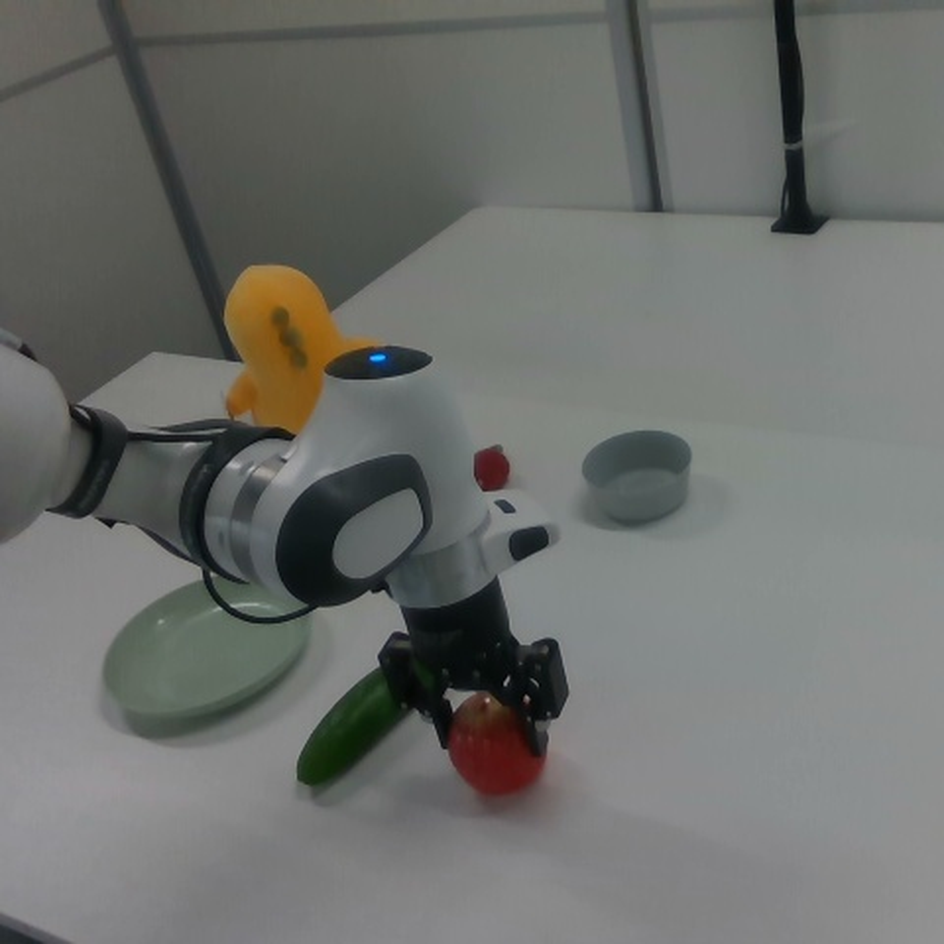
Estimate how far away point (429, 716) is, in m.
0.944
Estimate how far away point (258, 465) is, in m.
0.742
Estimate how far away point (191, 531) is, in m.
0.760
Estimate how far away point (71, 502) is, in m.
0.705
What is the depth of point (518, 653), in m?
0.891
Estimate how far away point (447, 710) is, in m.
0.960
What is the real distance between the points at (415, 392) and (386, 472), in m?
0.057
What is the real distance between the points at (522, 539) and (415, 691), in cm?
18.3
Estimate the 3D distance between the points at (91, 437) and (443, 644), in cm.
28.0
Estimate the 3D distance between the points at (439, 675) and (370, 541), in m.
0.201
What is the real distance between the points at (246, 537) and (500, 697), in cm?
25.9
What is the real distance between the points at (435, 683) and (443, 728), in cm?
5.9
